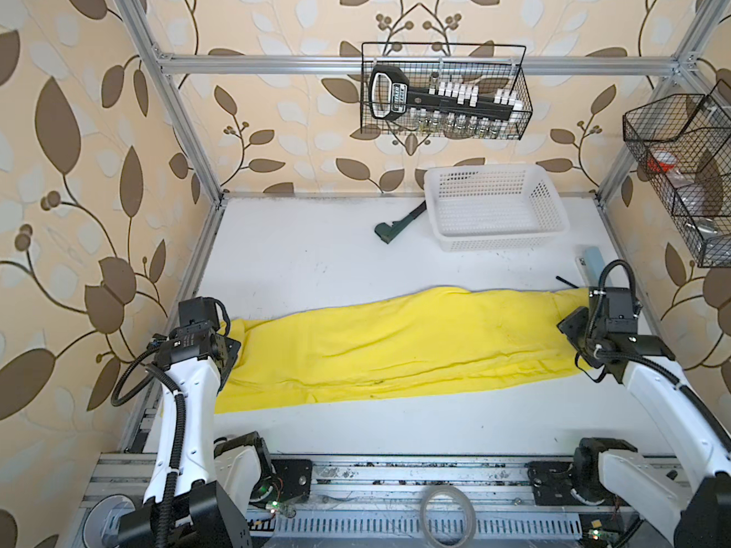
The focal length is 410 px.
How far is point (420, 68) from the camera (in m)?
0.925
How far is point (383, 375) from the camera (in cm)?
86.9
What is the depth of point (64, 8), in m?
0.708
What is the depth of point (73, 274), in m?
0.719
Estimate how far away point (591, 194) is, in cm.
125.9
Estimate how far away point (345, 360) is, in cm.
90.9
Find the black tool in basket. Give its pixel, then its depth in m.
(392, 96), 0.866 m
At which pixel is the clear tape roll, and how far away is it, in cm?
(471, 516), 68.6 cm
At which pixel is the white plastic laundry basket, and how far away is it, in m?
(492, 207), 1.207 m
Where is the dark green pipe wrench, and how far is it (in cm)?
(386, 232), 112.8 cm
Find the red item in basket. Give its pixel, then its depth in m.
(652, 164), 0.836 m
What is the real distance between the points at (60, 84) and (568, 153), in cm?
114.8
